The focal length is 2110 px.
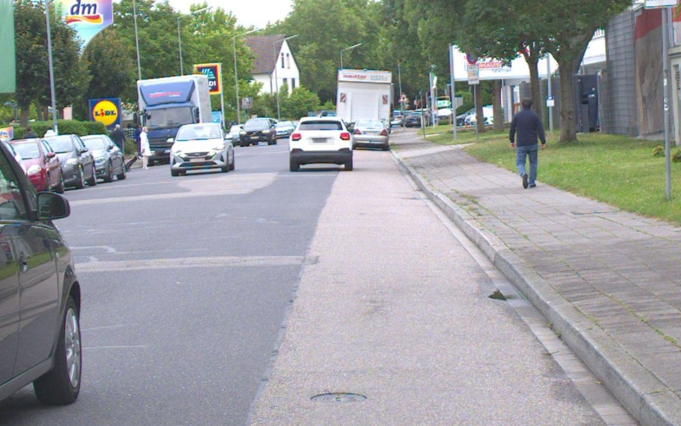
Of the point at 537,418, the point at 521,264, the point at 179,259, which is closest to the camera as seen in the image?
the point at 537,418

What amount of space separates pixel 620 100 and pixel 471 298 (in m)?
59.3

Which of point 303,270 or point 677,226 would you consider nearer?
point 303,270

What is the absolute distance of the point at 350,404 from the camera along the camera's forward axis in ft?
36.9

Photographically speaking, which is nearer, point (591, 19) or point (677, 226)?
point (677, 226)

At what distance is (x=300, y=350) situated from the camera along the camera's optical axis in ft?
44.9

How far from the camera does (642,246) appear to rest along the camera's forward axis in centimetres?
2081

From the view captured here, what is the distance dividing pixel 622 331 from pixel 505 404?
2.48 metres

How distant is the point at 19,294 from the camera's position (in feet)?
25.7

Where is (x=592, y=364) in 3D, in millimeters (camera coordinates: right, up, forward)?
(1561, -933, 13047)

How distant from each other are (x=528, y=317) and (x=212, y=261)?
6.64 meters

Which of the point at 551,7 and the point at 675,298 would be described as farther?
the point at 551,7

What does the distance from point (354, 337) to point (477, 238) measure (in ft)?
39.2

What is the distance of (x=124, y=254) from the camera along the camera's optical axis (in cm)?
2430

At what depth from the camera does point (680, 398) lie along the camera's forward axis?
1035cm

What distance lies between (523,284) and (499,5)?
39.3 meters

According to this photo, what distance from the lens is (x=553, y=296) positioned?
16.8 m

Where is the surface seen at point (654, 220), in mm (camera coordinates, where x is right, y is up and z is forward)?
(3816, -93, 25599)

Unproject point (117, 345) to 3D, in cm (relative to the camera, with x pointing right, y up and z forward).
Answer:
(-151, -88, 1428)

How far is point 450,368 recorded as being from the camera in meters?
12.7

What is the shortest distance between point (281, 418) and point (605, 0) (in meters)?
50.6

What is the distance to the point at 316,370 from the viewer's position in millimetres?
12692

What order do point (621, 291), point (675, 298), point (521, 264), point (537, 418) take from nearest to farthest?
point (537, 418) < point (675, 298) < point (621, 291) < point (521, 264)
